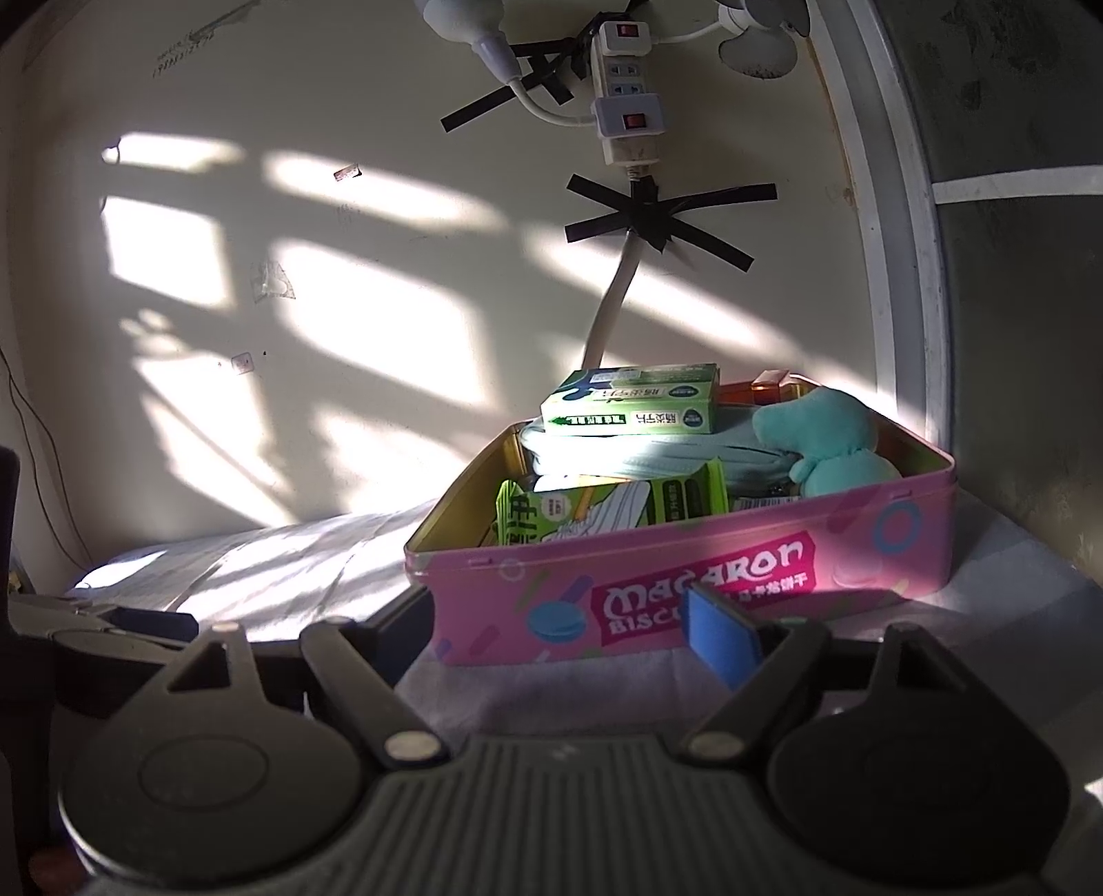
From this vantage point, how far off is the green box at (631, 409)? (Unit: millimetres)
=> Roughly 359 millimeters.
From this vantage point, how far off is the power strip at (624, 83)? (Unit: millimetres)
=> Roughly 394 millimeters.
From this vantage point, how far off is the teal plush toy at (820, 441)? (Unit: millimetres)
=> Roughly 278 millimeters.
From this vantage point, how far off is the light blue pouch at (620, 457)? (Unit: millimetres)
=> Roughly 355 millimeters.
